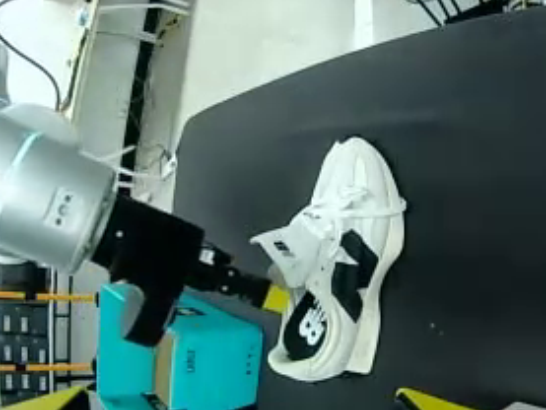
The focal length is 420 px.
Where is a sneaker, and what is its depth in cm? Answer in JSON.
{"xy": [338, 249], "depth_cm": 43.6}
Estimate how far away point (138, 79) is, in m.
3.439
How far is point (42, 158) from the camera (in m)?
0.277
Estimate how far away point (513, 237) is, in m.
0.337
